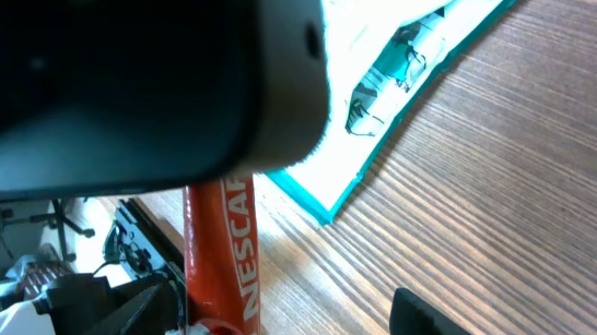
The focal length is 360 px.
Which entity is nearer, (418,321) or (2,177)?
(2,177)

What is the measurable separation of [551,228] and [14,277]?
9.477 feet

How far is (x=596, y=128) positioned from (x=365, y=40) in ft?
0.445

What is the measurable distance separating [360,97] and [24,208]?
2475mm

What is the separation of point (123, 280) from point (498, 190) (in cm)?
40.6

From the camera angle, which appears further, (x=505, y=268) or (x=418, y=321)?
(x=505, y=268)

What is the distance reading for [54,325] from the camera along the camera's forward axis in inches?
9.69

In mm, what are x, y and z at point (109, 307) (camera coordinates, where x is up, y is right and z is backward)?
(-122, -165, -296)

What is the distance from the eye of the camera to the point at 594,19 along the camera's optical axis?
0.199 metres

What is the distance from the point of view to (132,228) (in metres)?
0.417

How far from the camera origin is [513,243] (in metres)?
0.224

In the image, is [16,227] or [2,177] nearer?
[2,177]

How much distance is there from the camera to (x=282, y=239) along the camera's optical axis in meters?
0.324

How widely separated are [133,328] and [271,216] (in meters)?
0.258

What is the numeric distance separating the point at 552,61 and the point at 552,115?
0.030 metres

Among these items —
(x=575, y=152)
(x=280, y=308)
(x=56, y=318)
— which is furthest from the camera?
(x=280, y=308)

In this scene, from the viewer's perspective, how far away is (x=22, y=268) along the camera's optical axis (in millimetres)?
2199

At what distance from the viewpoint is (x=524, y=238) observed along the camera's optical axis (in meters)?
0.221

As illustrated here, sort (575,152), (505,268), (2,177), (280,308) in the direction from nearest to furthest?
1. (2,177)
2. (575,152)
3. (505,268)
4. (280,308)

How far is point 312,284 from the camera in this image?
308 millimetres

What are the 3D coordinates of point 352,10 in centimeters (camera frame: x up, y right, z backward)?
(9.9, 3.4, -22.7)

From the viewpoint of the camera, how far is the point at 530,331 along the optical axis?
0.725 feet

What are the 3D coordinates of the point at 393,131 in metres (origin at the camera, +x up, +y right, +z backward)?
(0.026, 0.068, -0.262)
